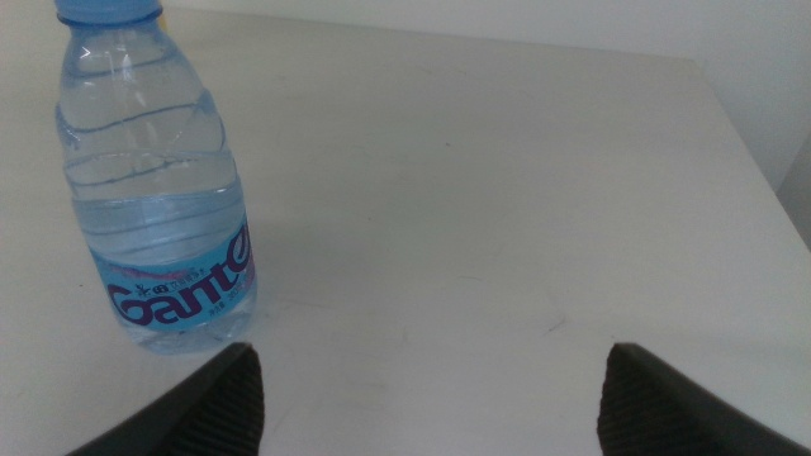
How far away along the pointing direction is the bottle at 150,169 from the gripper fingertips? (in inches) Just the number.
3.9

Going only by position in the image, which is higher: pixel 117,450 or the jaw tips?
the jaw tips

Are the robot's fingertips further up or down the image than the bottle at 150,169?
down

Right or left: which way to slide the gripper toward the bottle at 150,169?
left

